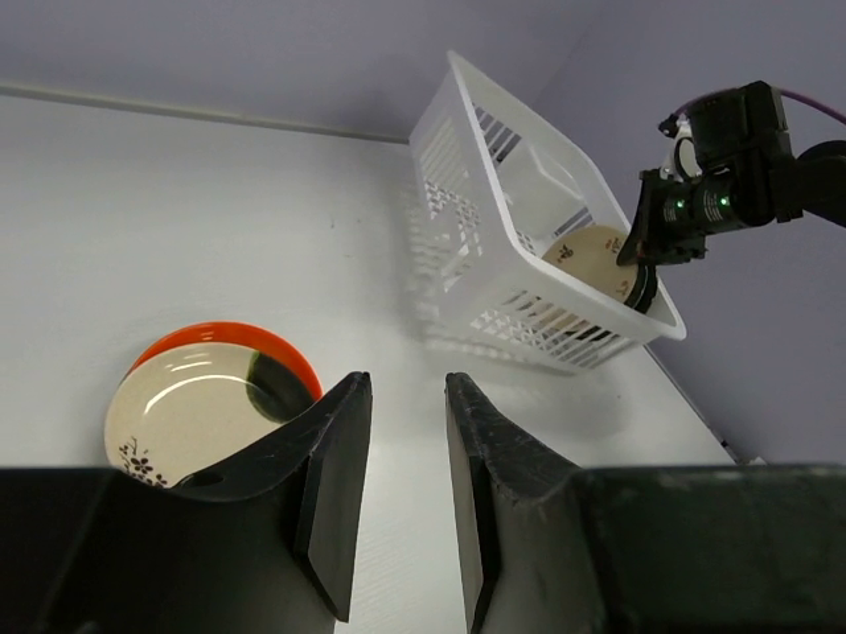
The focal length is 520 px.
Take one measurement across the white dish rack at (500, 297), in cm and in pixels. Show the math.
Physical size ≈ 39.9 cm
Edges: (436, 96), (587, 369)
Apparent size = √((587 − 436)² + (369 − 96)²) = 312 px
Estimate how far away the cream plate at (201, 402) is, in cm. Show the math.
Physical size ≈ 13.8 cm
Edges: (107, 451), (275, 361)
Apparent size = √((275 − 107)² + (451 − 361)²) = 191 px
Depth = focal length × physical size / apparent size = 520 × 13.8 / 191 = 37.6 cm
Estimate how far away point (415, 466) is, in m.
0.480
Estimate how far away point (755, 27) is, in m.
0.703
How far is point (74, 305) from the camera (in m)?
0.420
